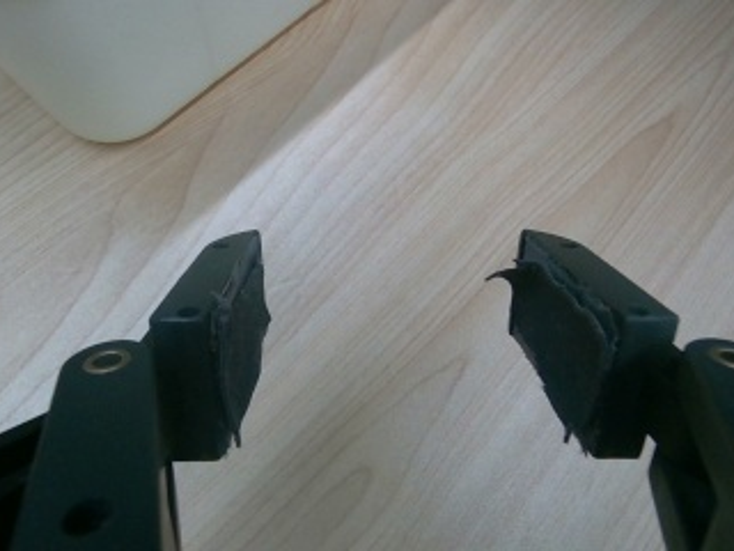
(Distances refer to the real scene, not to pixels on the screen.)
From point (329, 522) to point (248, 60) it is 18.4 centimetres.
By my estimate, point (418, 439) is 16.0 centimetres from the camera.
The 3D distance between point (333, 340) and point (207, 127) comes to 10.3 centimetres.
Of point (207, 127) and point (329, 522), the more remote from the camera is point (207, 127).
